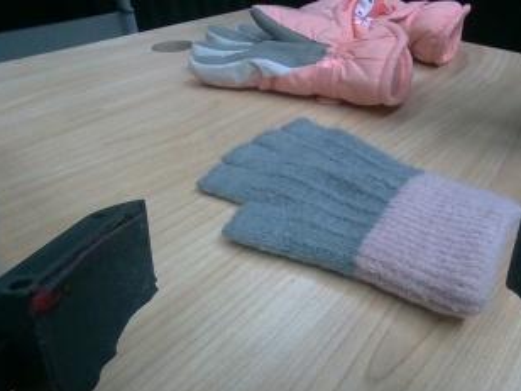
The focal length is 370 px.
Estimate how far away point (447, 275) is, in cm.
14.0
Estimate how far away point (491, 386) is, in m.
0.126
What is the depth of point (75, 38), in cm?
141.2
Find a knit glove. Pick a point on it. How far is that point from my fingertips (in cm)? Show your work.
Where the fingertips would meet: at (327, 227), depth ≈ 11.4 cm
Knit glove: at (344, 210), depth ≈ 18.2 cm
Ahead = object depth - fingertip depth = 18.2 - 11.4 = 6.8 cm
Right of the fingertips ≈ 1.4 cm
Down from the fingertips ≈ -0.4 cm
Distance = √(ahead² + right² + down²) = √(6.8² + 1.4² + (-0.4)²) = 7.0 cm
